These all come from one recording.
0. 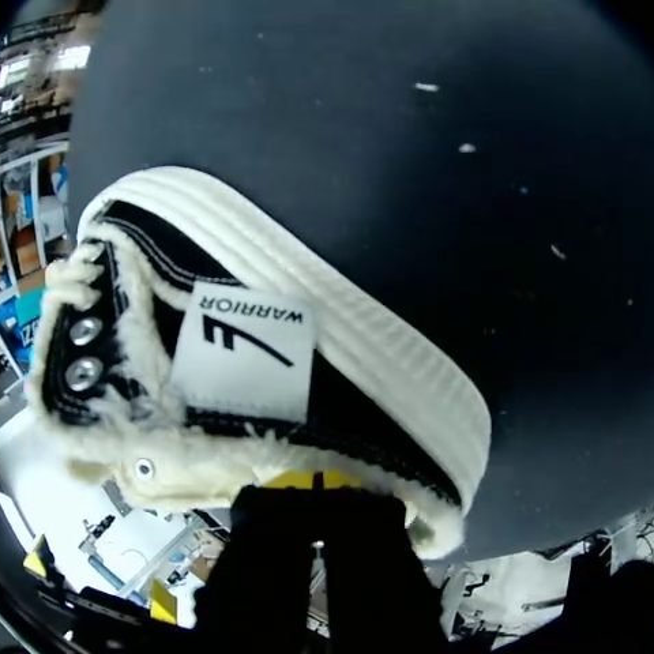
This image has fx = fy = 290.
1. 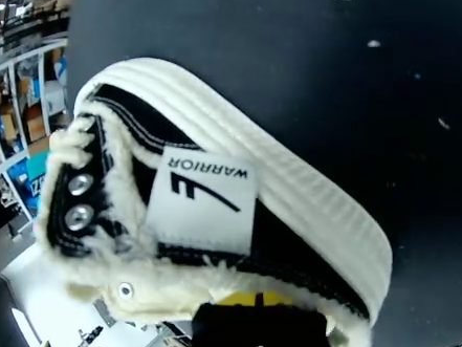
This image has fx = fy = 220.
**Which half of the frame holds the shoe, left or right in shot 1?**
Left.

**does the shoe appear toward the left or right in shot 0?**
Left.

